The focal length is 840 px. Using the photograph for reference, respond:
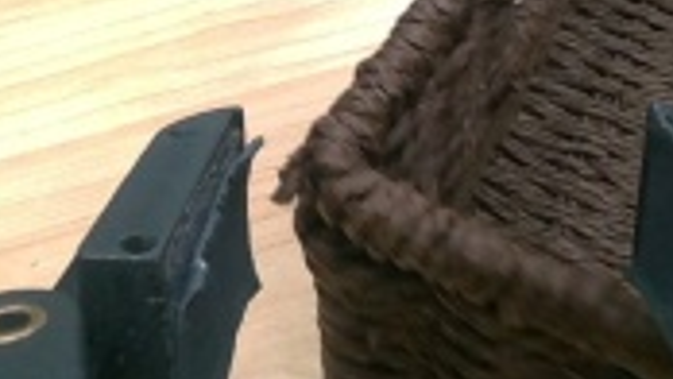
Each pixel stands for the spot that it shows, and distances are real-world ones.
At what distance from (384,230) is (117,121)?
0.168m

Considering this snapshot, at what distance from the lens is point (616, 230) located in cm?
25.6

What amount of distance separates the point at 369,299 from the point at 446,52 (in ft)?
0.194

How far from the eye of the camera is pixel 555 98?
284 millimetres

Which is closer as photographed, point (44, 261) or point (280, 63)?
point (44, 261)

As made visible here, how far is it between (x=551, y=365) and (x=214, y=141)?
8.2 cm

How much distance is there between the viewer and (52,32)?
309 millimetres

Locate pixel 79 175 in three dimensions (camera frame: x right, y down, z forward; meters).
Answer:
(-0.082, -0.005, 0.270)

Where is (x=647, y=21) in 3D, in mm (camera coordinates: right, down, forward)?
(116, -63, 305)

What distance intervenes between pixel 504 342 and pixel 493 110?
11.3 cm

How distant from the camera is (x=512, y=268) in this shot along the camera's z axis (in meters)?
0.132

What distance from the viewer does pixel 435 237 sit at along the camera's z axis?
13.7cm

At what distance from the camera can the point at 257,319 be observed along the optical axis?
0.792 feet

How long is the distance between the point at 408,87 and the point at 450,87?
0.031m

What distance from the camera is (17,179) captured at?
0.880 feet

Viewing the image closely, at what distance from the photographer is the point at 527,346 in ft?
0.480

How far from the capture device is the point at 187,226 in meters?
0.079

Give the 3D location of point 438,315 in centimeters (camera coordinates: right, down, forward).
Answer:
(1.9, 2.2, 15.3)
